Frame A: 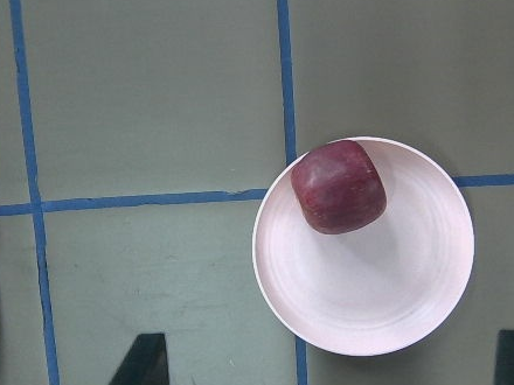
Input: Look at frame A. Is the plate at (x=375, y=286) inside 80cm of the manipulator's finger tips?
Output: Yes
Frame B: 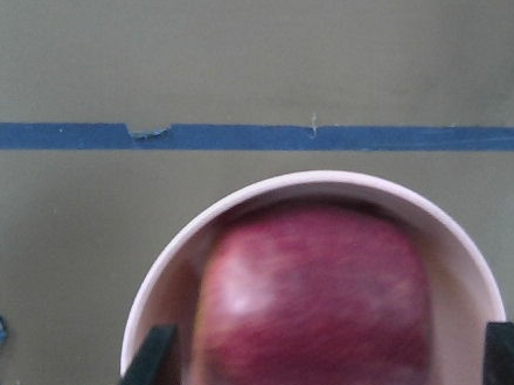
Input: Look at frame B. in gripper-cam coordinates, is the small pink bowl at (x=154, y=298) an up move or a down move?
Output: Should be up.
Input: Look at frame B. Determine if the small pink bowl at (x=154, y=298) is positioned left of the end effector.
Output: Yes
